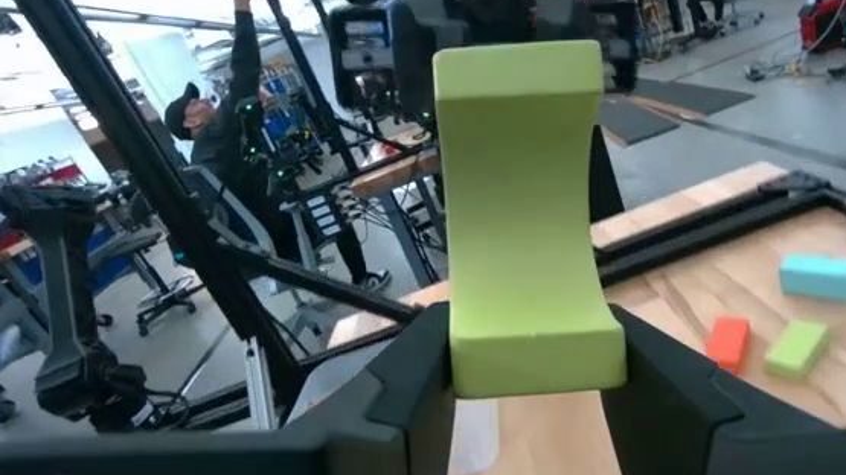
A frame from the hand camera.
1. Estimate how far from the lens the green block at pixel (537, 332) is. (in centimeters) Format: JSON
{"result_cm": 8.4}
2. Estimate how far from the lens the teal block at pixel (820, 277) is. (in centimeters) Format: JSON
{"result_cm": 45.6}
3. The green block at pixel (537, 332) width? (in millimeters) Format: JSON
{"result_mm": 28}
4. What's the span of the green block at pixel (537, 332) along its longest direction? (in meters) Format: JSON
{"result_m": 0.063}
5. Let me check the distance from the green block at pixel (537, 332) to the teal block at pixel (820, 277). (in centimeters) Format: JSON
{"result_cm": 48.4}
